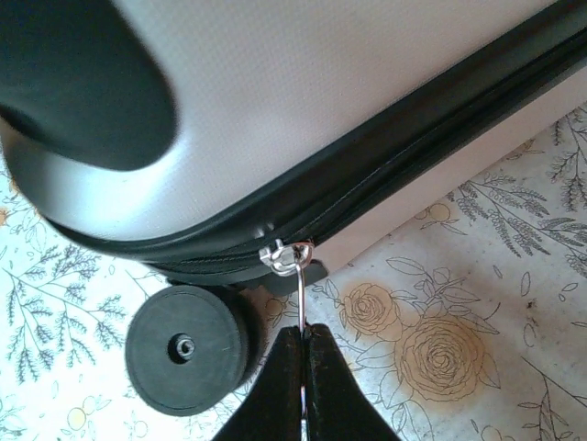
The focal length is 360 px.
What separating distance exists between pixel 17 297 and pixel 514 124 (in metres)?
0.308

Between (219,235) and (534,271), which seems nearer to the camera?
(219,235)

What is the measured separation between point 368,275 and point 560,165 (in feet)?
0.400

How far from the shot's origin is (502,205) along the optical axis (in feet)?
0.636

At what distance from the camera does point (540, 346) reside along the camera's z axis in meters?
0.167

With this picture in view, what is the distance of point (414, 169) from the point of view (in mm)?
107

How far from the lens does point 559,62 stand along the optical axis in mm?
112

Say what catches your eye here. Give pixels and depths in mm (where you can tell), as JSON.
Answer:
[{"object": "shell", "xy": [321, 92]}, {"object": "floral table cover", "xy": [459, 349], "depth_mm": 174}, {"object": "slider", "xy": [284, 255], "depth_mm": 102}]

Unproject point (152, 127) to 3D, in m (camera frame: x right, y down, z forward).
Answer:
(-0.026, -0.018, 0.065)

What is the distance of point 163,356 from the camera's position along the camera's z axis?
16.9cm

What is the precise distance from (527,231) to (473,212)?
0.091 feet

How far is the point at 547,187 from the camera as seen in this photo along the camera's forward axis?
0.630ft

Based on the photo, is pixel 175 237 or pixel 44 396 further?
pixel 44 396

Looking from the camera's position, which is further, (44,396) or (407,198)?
(44,396)

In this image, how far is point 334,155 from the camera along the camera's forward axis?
0.083 meters

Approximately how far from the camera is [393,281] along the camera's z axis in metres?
0.192

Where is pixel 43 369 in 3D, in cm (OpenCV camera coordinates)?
(-15.5, 9.0, 21.8)
